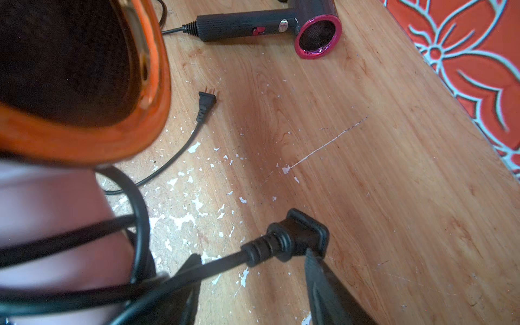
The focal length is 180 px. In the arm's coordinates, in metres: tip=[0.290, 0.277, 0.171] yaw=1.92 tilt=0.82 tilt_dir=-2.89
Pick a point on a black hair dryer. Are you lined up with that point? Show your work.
Black hair dryer: at (309, 18)
Where the gripper would land if lowered vertically: (255, 261)
Offset right in the picture: about 0.090 m
Offset up in the picture: about 0.300 m
Picture right, in the arm's axes = (cos(yaw), sin(yaw)) = (cos(1.92), sin(1.92)) = (-0.342, 0.940)
Picture up, in the arm's axes = (-sin(yaw), cos(yaw)) = (-0.940, -0.342)
Move = offset right * picture right + offset up * picture up = 0.090 * (-0.342, 0.940) + 0.300 * (-0.940, -0.342) = (-0.313, -0.018) m
Goal = tip + move = (0.290, 0.277) + (-0.313, -0.018) = (-0.023, 0.259) m
Distance to move = sqrt((-0.313)^2 + (-0.018)^2) = 0.314 m
Lined up (within 0.02 m)? 0.314 >= 0.02, so no
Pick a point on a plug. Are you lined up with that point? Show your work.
Plug: at (206, 98)
Where the gripper would land if lowered vertically: (255, 261)
Offset right in the picture: about -0.062 m
Offset up in the picture: about 0.190 m
Picture right, in the arm's axes = (cos(yaw), sin(yaw)) = (cos(1.92), sin(1.92)) = (-0.342, 0.940)
Picture up, in the arm's axes = (-sin(yaw), cos(yaw)) = (-0.940, -0.342)
Move = offset right * picture right + offset up * picture up = -0.062 * (-0.342, 0.940) + 0.190 * (-0.940, -0.342) = (-0.157, -0.123) m
Goal = tip + move = (0.290, 0.277) + (-0.157, -0.123) = (0.133, 0.154) m
Distance to move = sqrt((-0.157)^2 + (-0.123)^2) = 0.199 m
Lined up (within 0.02 m)? 0.199 >= 0.02, so no
